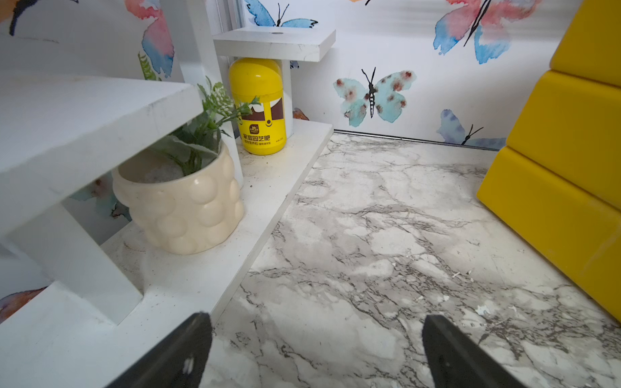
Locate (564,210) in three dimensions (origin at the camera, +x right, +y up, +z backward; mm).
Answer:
(240, -15, -209)

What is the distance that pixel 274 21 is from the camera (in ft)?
1.369

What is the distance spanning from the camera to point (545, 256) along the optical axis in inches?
9.00

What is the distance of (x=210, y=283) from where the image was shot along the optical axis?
0.684 feet

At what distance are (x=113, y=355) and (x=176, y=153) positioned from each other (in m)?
0.152

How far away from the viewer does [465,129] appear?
0.438 m

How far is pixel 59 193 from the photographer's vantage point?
0.313 feet

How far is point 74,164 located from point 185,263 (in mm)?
148

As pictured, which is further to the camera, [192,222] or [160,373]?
[192,222]

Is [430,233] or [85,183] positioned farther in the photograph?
[430,233]

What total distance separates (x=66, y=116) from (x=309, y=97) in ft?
1.387

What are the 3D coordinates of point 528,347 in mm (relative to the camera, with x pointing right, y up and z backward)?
(175, -115, -175)

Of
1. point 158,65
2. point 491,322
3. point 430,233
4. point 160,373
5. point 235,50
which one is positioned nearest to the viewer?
point 160,373

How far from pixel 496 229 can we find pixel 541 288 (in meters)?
0.071

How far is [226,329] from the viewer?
19.3 centimetres

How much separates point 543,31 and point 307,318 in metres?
0.505

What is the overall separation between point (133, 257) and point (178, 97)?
17.6cm

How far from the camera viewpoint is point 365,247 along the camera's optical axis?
24.9 centimetres

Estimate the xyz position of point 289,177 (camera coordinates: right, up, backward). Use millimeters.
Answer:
(-29, 21, -323)

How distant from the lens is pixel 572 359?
16.9 cm

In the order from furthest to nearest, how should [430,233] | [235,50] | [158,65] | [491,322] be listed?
[158,65] > [235,50] > [430,233] > [491,322]

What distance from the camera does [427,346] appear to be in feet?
0.291
